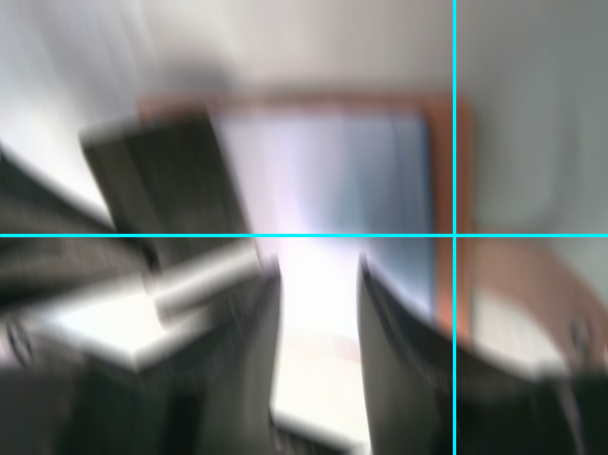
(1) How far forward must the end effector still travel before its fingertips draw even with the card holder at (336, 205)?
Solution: 2.2 centimetres
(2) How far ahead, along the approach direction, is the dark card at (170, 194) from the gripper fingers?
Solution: 4.3 centimetres
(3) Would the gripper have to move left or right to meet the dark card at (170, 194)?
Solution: left
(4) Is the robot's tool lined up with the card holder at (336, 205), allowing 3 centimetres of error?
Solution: yes
